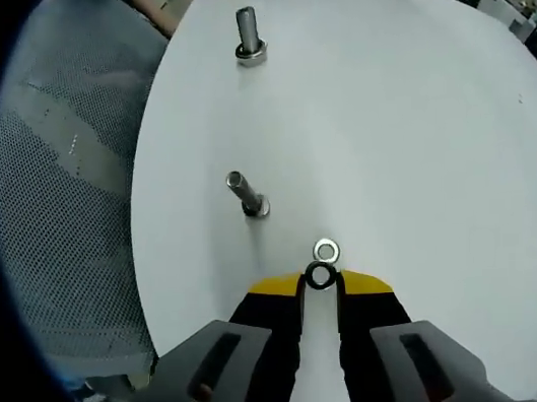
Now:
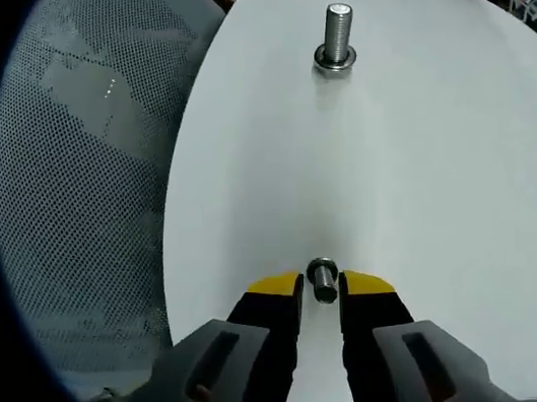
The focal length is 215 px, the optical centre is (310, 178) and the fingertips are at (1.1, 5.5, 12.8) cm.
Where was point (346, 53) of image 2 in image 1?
[258, 42]
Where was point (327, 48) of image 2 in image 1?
[243, 42]
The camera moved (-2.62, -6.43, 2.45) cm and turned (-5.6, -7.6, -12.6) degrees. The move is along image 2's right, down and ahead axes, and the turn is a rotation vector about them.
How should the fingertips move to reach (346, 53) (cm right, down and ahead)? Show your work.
Match in image 1: (258, 42)
Lens distortion: too large to triangulate
Depth ~ 15.8 cm
Right of the camera ~ 3.0 cm
Down from the camera ~ -10.6 cm
From the fingertips = (right, down, depth) - fingertips = (3.0, -10.6, 15.8) - (1.1, 5.5, 12.8) = (1.9, -16.1, 3.0) cm
Is that point where the fingertips would close? no
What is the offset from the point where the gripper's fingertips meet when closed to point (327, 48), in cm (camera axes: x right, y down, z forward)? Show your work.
Match in image 1: (243, 42)
Lens distortion: too large to triangulate
Depth ~ 15.4 cm
Right of the camera ~ 1.4 cm
Down from the camera ~ -10.8 cm
From the fingertips = (right, down, depth) - fingertips = (1.4, -10.8, 15.4) - (1.1, 5.5, 12.8) = (0.3, -16.3, 2.6) cm
Is that point where the fingertips would close? no
